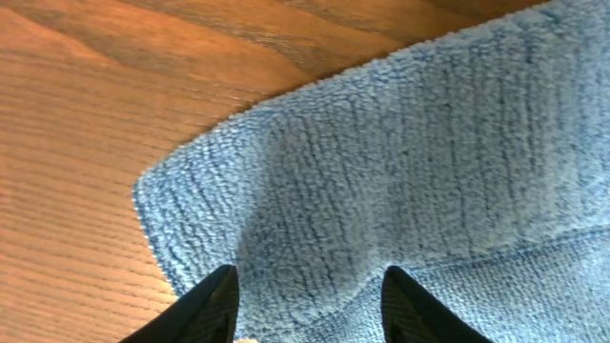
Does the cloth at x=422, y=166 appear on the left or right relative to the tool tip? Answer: right
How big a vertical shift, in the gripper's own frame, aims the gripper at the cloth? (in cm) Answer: 3.0 centimeters up
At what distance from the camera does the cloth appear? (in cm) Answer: about 10.0 centimeters
